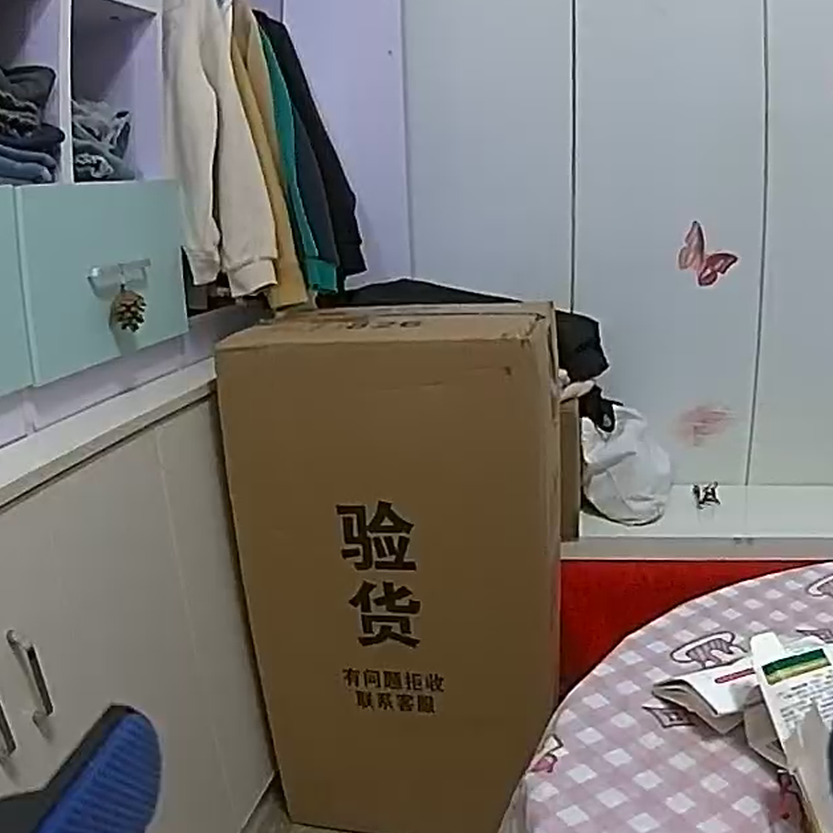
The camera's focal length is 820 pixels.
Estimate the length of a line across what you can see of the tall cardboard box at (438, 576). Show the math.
Real size ≈ 45.0 cm
Endpoints: (244, 582), (556, 573)
Apparent size = √((556 - 244)² + (582 - 573)²) = 312 px
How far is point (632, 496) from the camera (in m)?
1.53
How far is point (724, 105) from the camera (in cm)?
149.1
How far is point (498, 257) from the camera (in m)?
1.66
